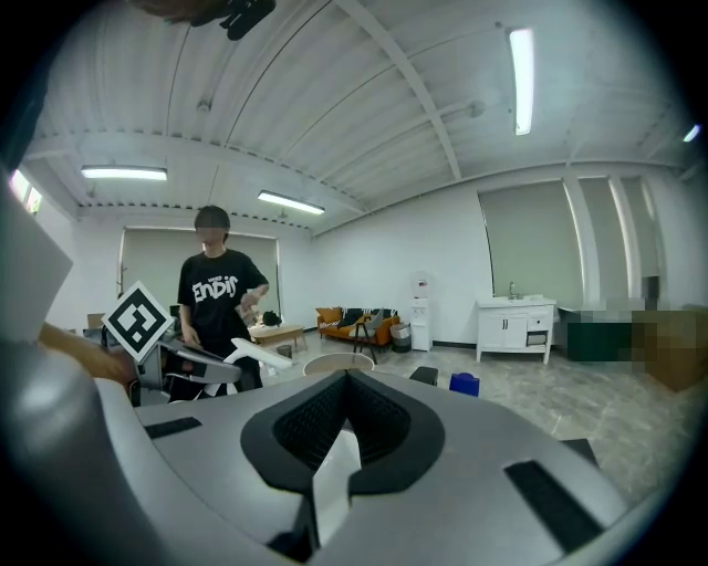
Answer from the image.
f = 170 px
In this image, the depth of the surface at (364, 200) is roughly 299.1 centimetres.
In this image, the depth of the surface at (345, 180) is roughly 232.8 centimetres.
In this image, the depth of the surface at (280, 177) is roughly 181.9 centimetres.
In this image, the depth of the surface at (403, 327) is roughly 252.3 centimetres.
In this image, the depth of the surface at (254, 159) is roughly 153.0 centimetres.
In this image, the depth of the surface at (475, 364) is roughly 168.2 centimetres.
